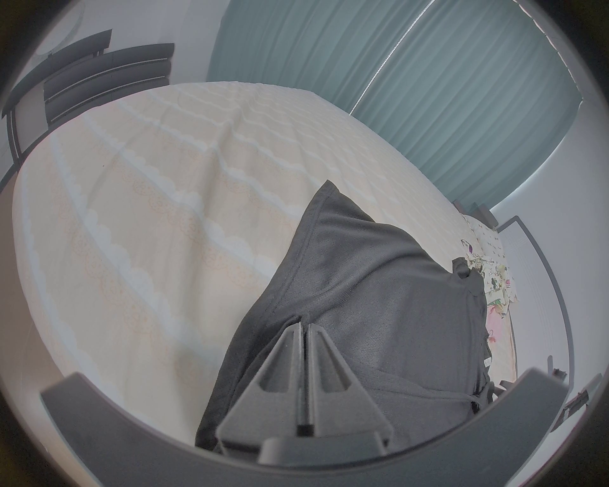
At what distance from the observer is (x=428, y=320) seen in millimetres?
178

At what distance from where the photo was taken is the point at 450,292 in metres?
0.235

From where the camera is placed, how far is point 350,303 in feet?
0.458

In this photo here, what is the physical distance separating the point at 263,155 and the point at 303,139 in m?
0.135

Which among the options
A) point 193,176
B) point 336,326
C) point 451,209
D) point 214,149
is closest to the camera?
point 336,326

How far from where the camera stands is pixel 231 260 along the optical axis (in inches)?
4.95

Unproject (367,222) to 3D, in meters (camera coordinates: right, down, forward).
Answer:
(0.085, -0.028, 0.207)

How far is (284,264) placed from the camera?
0.457ft

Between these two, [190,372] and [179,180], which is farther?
[179,180]

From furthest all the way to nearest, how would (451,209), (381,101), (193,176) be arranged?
1. (381,101)
2. (451,209)
3. (193,176)

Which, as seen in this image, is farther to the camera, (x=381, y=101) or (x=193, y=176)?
(x=381, y=101)

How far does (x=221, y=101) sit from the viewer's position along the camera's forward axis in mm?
287

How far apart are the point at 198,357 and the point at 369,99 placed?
5.342 feet

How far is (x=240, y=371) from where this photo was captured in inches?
3.20

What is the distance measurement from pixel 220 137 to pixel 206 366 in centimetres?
26.3

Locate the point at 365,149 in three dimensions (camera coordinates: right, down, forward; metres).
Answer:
(0.207, -0.311, 0.483)

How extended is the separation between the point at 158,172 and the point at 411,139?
161.7 cm

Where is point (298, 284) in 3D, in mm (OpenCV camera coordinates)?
(-3, 33, 130)

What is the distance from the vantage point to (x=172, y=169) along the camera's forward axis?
0.465ft

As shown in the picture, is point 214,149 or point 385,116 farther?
point 385,116

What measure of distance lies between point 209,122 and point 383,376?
40.6 cm

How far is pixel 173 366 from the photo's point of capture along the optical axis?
0.071 m

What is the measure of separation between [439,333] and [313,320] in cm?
20.6
